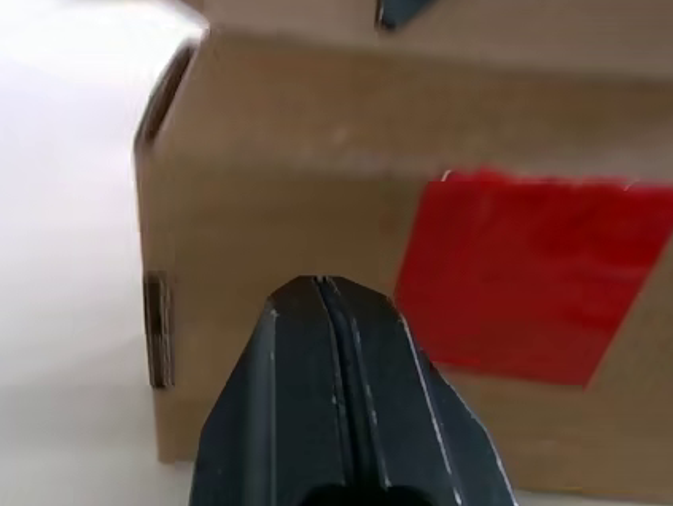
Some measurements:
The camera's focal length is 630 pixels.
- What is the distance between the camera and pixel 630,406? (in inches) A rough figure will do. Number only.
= 5
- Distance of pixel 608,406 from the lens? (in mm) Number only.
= 122
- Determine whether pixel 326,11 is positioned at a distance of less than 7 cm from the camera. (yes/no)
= no
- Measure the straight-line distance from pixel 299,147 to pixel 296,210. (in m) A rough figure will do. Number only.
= 0.01
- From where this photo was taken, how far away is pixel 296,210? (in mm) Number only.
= 99
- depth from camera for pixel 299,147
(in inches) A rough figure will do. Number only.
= 4
